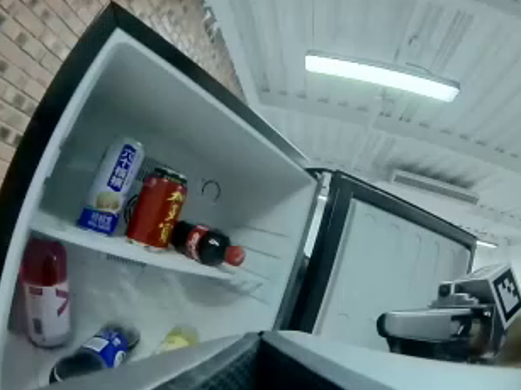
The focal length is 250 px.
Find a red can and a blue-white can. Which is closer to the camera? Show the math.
Red can: pixel (155, 209), depth: about 37.4 cm
Blue-white can: pixel (114, 185), depth: about 32.2 cm
Compare the depths: 32.2 < 37.4
Answer: blue-white can
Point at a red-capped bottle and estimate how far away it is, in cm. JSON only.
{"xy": [46, 287], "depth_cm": 29.1}
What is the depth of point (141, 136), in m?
0.460
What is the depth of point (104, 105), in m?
0.389
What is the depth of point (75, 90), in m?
0.188
